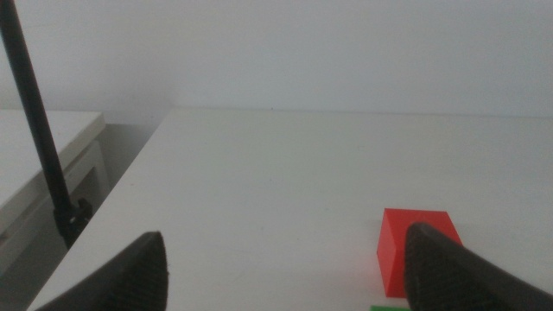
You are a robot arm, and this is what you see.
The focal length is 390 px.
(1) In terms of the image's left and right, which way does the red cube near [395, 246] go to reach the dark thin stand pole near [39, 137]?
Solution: left
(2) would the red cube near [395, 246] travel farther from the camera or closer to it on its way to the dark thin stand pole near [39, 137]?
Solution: farther
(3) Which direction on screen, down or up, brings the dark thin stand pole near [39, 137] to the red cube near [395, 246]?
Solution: down
